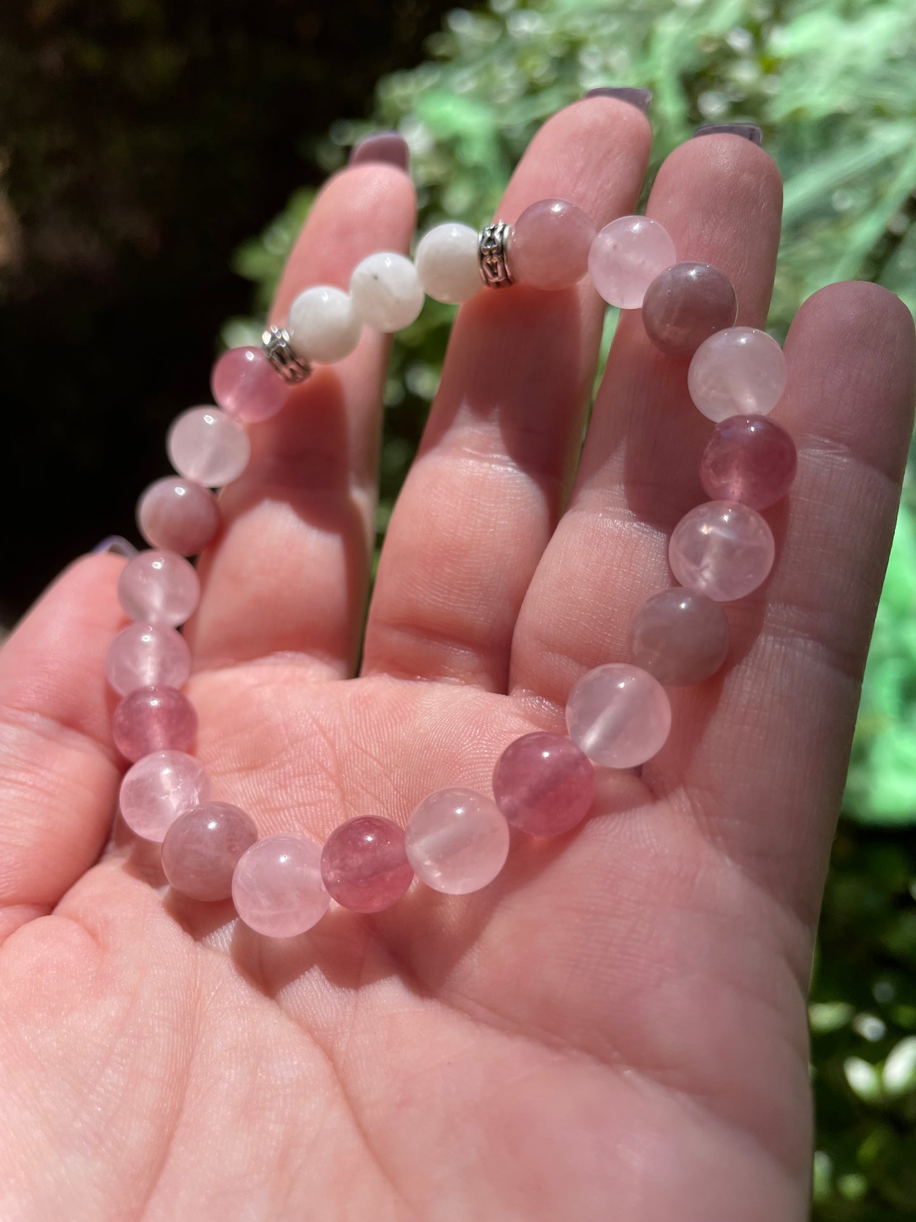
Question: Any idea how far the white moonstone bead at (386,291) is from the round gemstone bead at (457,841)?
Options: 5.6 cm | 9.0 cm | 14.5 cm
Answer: 5.6 cm

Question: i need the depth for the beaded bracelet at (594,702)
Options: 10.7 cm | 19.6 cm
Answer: 10.7 cm

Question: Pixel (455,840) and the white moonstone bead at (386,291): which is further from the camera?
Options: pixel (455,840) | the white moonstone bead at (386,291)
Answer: the white moonstone bead at (386,291)

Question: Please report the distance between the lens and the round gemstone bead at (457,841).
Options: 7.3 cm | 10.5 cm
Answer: 10.5 cm

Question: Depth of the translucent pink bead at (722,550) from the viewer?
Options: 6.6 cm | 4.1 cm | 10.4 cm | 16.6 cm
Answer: 10.4 cm

